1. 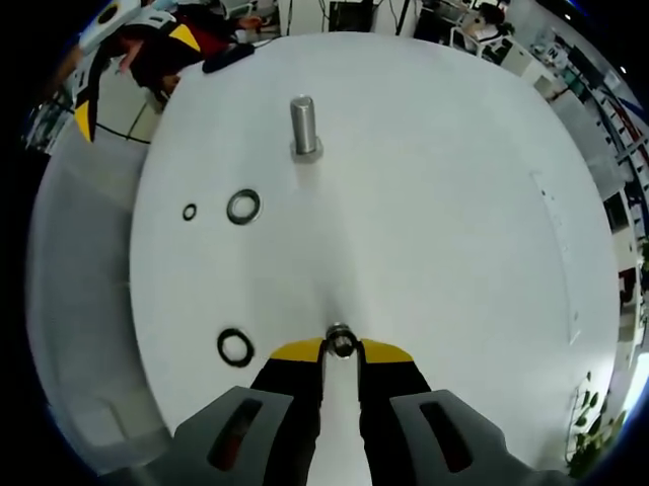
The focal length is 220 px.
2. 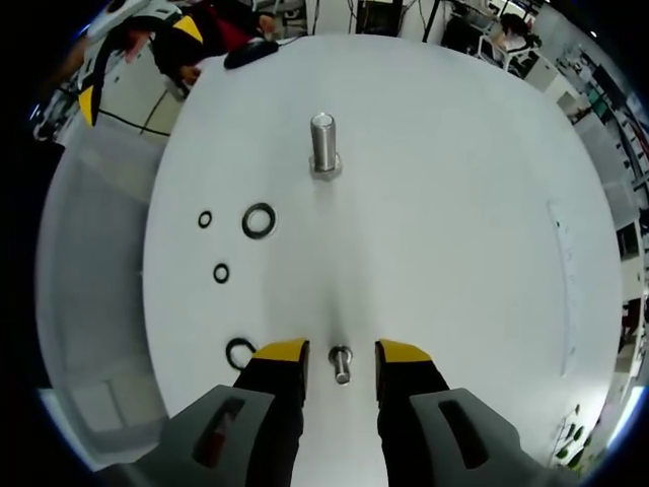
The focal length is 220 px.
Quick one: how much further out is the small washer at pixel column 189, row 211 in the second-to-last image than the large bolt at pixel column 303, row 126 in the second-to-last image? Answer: 0.026 m more distance.
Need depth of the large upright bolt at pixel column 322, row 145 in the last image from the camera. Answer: That's 0.158 m.
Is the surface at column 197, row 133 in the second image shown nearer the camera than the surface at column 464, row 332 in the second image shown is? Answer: No.
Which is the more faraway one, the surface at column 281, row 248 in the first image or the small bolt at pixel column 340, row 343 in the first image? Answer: Probably the surface at column 281, row 248 in the first image.
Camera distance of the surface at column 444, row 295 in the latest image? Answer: It's 0.175 m away.
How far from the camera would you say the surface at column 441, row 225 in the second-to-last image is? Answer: The camera is 0.185 m from the surface at column 441, row 225 in the second-to-last image.
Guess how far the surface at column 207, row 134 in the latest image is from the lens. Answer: Maybe 0.220 m.
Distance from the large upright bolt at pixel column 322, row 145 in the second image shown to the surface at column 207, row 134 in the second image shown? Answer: They're about 0.182 m apart.
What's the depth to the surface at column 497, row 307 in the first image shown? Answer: Close to 0.167 m.
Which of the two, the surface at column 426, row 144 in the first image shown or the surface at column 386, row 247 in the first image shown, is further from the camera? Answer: The surface at column 426, row 144 in the first image shown is further.
